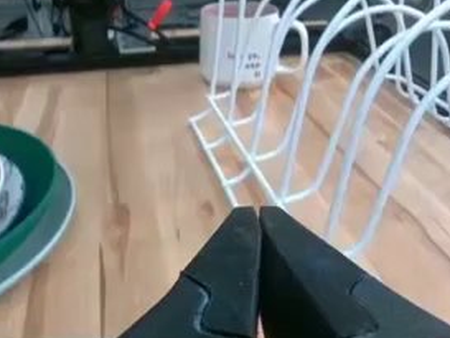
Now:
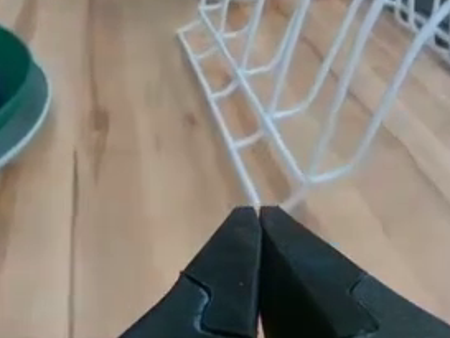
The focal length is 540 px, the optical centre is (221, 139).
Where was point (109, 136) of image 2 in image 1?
[131, 229]
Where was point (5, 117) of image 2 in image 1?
[35, 220]
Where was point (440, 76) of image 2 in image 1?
[447, 144]
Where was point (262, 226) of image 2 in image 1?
on the gripper
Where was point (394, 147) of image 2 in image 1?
[405, 219]
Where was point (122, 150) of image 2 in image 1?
[145, 243]
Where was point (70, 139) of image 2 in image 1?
[94, 235]
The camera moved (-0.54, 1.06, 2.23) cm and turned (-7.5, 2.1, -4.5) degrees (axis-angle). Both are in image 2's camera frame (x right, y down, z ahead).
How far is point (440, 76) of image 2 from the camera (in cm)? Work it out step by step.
Same point in image 1: (447, 144)
Lens distortion: small
Corrected for the turn = (447, 144) rotated by (7.5, -2.1, 4.5) degrees = (427, 90)
Shift in y = 90 - 76 = 14 px
Pixels from centre = 90 - 139 = -49 px
Depth = (focal length · move down - pixels from centre · move ahead) / shift = (540 · 1.06 - (-49) · 2.23) / 14 = (572.4 - (-109.27)) / 14 = 681.67 / 14 = 48.7 cm
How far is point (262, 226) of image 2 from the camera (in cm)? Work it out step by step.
Same point in image 1: it moves with the camera, so can't triangulate
Depth by eye ≈ 9.4 cm
